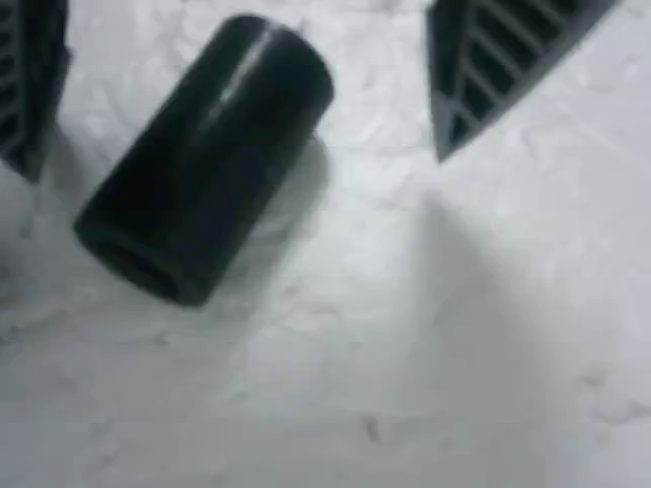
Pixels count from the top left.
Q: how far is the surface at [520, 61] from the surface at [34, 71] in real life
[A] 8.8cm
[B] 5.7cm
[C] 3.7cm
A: A
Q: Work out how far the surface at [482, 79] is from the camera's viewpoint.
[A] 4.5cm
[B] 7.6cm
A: B
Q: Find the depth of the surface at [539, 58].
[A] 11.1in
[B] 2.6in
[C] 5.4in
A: B
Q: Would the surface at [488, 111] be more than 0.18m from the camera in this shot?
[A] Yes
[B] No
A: B
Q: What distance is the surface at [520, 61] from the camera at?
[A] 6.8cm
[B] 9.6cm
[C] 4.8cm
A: A
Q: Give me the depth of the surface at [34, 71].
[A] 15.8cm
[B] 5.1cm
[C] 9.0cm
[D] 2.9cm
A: C
